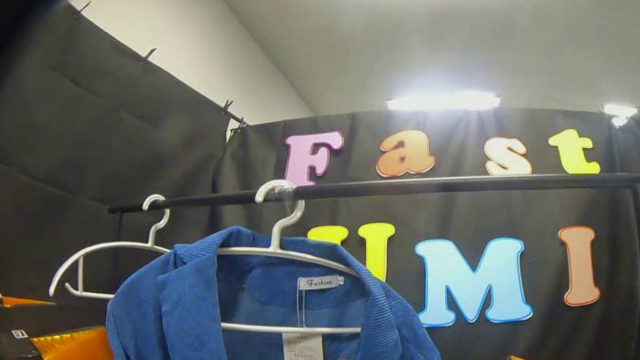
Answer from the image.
distance to point (316, 136) minus distance to point (352, 235) (cm)	35.0
point (316, 354) distance from lens (cm)	31.3
point (458, 88) depth (from camera) (cm)	254.2
point (427, 254) z-depth (cm)	85.0
